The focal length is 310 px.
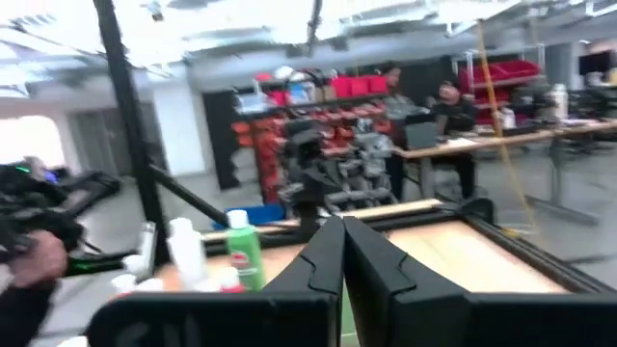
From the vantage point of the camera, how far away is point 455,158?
8.826ft

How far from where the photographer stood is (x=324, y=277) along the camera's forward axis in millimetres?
64

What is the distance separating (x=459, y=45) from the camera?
4.491 metres

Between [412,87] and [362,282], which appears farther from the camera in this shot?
[412,87]

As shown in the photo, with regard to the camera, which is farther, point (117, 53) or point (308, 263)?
point (117, 53)

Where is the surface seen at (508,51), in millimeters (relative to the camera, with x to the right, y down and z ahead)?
(2755, -1729, 4333)

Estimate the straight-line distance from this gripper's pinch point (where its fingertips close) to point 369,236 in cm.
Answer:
2.4

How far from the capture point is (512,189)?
310.5 centimetres

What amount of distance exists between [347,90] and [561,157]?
6.264ft

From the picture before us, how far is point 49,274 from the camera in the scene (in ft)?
2.182

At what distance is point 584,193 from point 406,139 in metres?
1.943

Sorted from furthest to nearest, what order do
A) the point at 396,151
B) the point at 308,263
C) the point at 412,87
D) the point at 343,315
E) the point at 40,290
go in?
the point at 412,87 → the point at 396,151 → the point at 40,290 → the point at 343,315 → the point at 308,263

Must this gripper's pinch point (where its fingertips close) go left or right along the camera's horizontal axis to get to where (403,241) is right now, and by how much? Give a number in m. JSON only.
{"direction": "right", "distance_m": 0.192}

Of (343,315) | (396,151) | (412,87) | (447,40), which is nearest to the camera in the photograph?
(343,315)

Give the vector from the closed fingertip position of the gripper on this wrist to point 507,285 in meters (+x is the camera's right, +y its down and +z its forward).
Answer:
(0.298, 0.153, 0.379)

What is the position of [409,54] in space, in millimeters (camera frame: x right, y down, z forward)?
(1438, -1764, 4548)

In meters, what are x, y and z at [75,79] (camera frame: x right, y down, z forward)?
(-3.204, -1.320, 4.265)

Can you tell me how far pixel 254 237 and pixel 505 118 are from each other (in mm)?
2617

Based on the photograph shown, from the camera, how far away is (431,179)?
2534mm

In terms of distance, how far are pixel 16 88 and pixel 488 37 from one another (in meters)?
6.351

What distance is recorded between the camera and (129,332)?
1.42 inches

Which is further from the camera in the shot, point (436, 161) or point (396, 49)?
point (396, 49)

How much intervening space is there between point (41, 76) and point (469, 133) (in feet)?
17.132

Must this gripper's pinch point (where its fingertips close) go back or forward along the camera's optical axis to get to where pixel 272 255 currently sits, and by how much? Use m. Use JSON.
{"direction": "forward", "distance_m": 0.598}

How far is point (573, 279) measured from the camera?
18.16 inches

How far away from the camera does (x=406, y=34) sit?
4.498m

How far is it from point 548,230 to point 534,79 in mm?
2395
